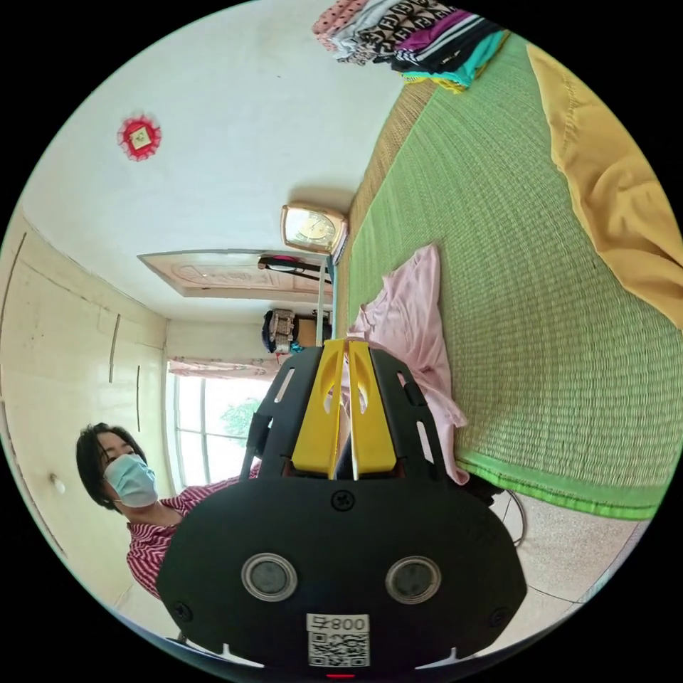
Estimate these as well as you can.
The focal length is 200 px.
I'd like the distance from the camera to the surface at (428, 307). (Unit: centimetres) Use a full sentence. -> The surface at (428, 307) has a depth from the camera of 32.5 cm.
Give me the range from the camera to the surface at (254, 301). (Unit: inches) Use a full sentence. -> The surface at (254, 301) is at a depth of 90.9 in.
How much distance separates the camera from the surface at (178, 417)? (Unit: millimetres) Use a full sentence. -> The surface at (178, 417) appears at a camera distance of 2869 mm.
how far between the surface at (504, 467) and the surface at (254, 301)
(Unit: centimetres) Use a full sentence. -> The straight-line distance between the surface at (504, 467) and the surface at (254, 301) is 261.5 cm.
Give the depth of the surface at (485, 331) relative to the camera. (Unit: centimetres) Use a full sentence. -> From the lens, the surface at (485, 331) is about 21.8 cm away.
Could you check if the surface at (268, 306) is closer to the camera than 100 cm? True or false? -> false
